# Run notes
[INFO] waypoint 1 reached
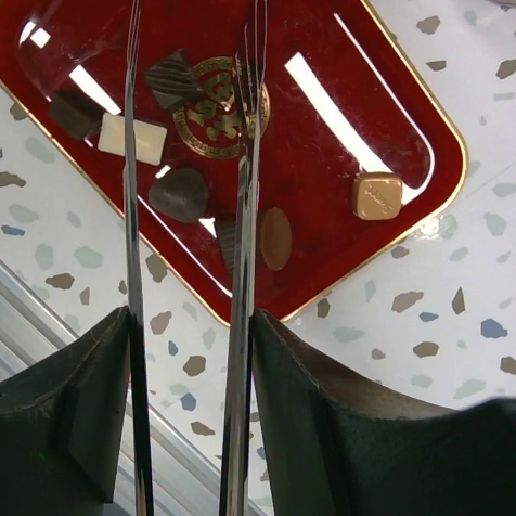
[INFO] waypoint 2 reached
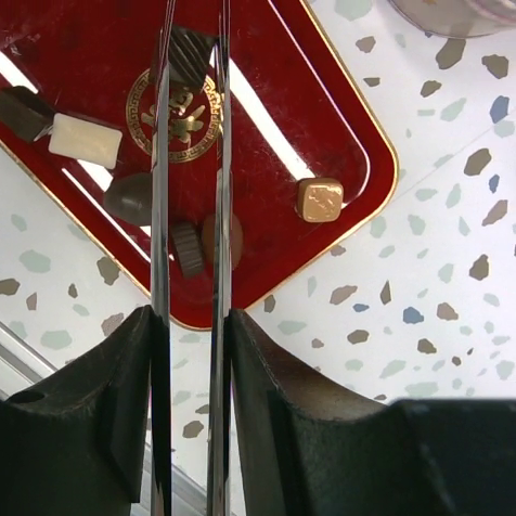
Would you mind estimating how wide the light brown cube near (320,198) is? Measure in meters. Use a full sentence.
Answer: The light brown cube near (320,198) has a width of 0.028 meters.
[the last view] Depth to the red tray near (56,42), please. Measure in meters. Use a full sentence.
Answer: The red tray near (56,42) sits 0.225 meters from the camera.
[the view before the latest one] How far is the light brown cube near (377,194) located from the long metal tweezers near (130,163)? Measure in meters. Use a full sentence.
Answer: The Euclidean distance from the light brown cube near (377,194) to the long metal tweezers near (130,163) measures 0.142 meters.
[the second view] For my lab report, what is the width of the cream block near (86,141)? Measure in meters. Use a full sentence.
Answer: The width of the cream block near (86,141) is 0.021 meters.
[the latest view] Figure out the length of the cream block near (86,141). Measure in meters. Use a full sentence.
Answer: The longest side of the cream block near (86,141) is approximately 0.037 meters.
